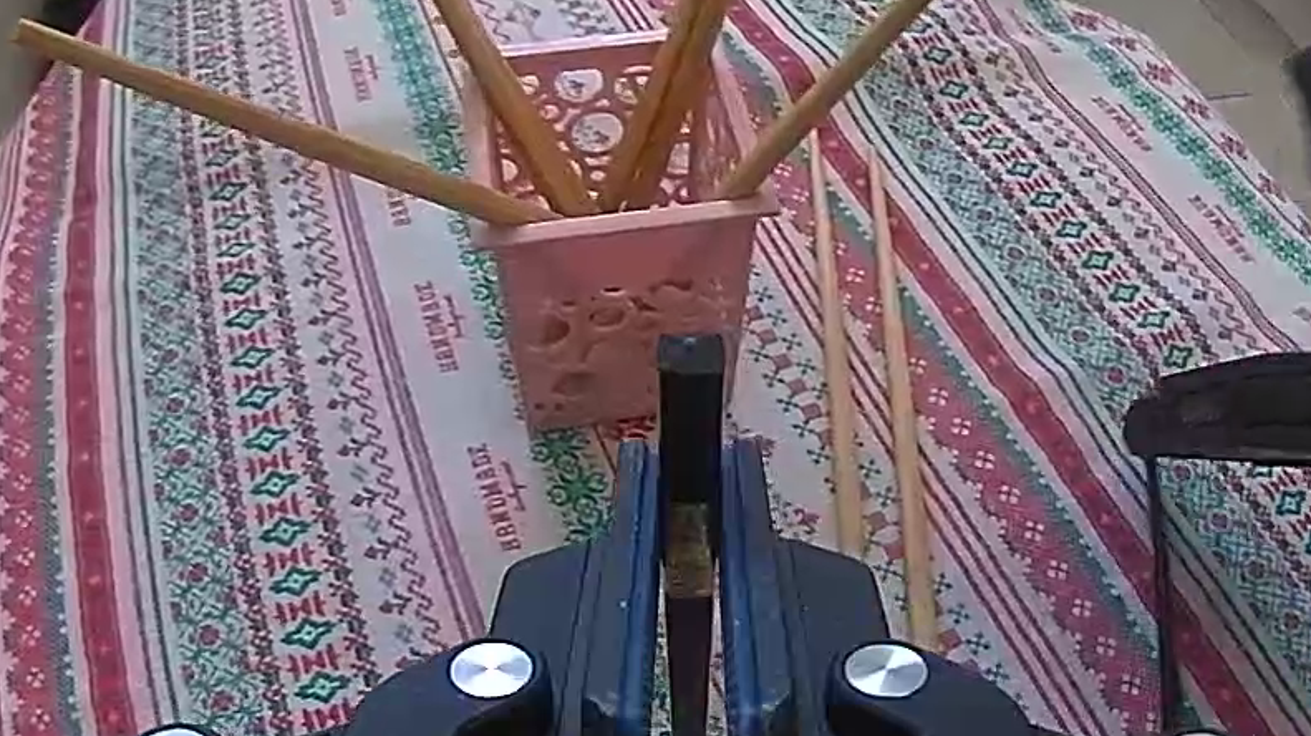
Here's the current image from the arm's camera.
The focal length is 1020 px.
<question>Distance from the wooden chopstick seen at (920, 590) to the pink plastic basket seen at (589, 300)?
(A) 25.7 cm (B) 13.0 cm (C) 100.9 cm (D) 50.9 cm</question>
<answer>(B)</answer>
